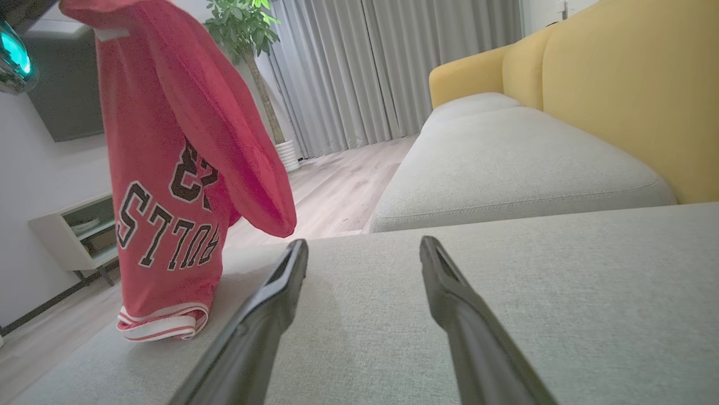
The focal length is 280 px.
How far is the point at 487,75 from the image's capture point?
227.5cm

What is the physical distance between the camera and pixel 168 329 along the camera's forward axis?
305mm

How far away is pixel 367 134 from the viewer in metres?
3.689

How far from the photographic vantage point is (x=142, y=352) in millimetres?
324

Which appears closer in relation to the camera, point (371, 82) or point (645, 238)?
point (645, 238)

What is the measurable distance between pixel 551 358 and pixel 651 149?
601 mm

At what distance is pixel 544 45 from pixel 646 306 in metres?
1.466

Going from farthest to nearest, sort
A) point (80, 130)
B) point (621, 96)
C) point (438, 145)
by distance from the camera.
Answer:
point (80, 130), point (438, 145), point (621, 96)

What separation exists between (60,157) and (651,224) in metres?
2.646

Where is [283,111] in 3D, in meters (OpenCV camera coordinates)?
(-1.047, -1.559, 3.773)

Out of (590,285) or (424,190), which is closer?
(590,285)

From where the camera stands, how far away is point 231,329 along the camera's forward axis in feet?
0.230

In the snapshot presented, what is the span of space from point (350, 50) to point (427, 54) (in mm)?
905

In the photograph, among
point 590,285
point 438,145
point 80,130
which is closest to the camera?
point 590,285

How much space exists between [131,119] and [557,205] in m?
0.601

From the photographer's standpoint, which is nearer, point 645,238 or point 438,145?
point 645,238

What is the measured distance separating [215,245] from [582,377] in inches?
14.69

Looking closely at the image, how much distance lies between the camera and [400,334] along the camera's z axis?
0.236 m

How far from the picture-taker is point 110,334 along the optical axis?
1.293 feet

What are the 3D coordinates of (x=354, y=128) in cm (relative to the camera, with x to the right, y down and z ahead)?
(-7.9, -129.9, 369.9)

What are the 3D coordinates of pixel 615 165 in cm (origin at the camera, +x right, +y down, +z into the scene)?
(46.7, -11.1, 49.3)

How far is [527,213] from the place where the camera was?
49.7 centimetres

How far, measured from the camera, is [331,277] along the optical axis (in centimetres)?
34.9
